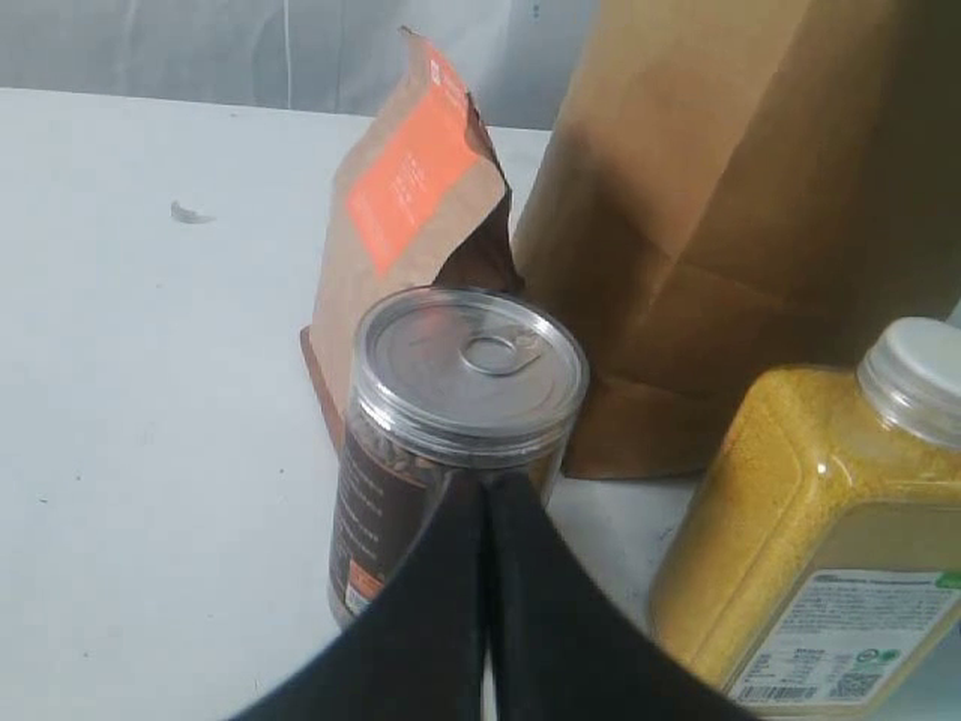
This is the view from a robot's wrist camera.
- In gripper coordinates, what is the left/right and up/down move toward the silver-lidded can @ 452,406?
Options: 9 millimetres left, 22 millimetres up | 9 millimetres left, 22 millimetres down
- 9 millimetres left, 22 millimetres down
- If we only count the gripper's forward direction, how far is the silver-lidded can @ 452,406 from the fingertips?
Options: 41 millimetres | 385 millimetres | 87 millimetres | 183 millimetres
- 87 millimetres
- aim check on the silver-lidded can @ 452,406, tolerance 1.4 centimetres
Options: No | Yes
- No
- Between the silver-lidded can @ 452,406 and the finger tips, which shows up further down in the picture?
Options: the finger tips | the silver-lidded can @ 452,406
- the finger tips
